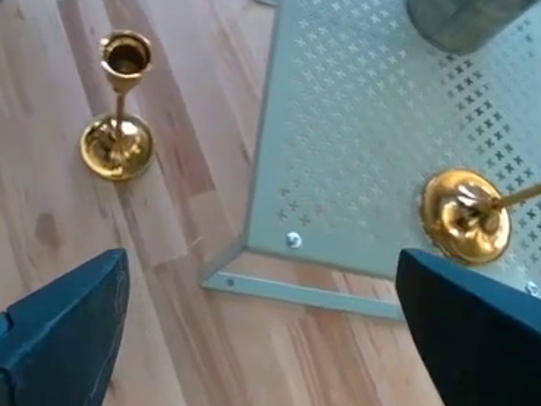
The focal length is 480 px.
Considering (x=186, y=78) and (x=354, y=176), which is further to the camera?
(x=186, y=78)

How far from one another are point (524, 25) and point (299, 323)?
0.32 meters

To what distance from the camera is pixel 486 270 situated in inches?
12.98

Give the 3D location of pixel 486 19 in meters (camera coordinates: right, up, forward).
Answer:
(0.149, 0.128, 0.339)

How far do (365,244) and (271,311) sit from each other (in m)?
0.16

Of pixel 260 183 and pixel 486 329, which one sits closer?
pixel 486 329

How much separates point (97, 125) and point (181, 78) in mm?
99

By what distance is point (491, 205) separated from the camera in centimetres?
31.7

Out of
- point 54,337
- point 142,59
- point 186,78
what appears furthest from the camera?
point 186,78

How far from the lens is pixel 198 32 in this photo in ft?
1.59

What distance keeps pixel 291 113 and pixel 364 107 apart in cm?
5.6

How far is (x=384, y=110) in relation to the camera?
34.1 cm

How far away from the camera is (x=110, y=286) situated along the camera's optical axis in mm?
89

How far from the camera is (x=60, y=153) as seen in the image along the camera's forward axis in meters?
0.41

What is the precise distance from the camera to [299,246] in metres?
0.29

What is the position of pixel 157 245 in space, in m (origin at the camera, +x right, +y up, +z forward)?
(-0.100, -0.037, 0.416)

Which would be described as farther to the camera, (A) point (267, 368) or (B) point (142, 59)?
(A) point (267, 368)

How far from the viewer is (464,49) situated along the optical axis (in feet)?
1.21

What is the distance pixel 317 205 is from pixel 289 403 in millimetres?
204

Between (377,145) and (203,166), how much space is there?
18.1 cm

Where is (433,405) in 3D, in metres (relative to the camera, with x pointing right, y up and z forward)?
(0.148, -0.185, 0.456)

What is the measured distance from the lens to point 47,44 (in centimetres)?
43.1

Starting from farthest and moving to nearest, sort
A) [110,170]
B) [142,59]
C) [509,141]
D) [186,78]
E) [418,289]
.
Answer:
1. [186,78]
2. [110,170]
3. [509,141]
4. [142,59]
5. [418,289]
